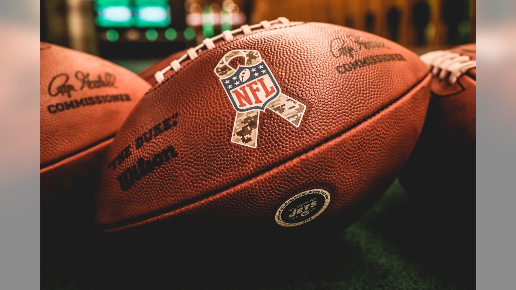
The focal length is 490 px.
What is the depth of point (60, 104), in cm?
45.4
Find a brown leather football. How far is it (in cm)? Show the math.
Position in the image: (268, 131)
Opposite edges: (100, 180), (428, 82)
Size in pixels = √((428 - 100)² + (180 - 82)²) = 342 px
Physical size ≈ 25.8 cm
Depth = focal length × physical size / size in pixels = 490 × 25.8 / 342 = 37.0 cm
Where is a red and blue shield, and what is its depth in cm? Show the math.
Position in the image: (251, 87)
Opposite edges: (226, 92), (277, 82)
Size in pixels = √((277 - 226)² + (92 - 82)²) = 52 px
Physical size ≈ 3.9 cm
Depth = focal length × physical size / size in pixels = 490 × 3.9 / 52 = 36.8 cm
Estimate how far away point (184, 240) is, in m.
0.37
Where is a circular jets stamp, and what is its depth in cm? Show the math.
Position in the image: (302, 208)
Opposite edges: (276, 221), (329, 194)
Size in pixels = √((329 - 276)² + (221 - 194)²) = 59 px
Physical size ≈ 4.4 cm
Depth = focal length × physical size / size in pixels = 490 × 4.4 / 59 = 36.5 cm
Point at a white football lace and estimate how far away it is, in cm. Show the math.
Position in the image: (212, 45)
Opposite edges: (154, 73), (283, 17)
Size in pixels = √((283 - 154)² + (73 - 17)²) = 141 px
Physical size ≈ 12.0 cm
Depth = focal length × physical size / size in pixels = 490 × 12.0 / 141 = 41.7 cm
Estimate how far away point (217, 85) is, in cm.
37.6
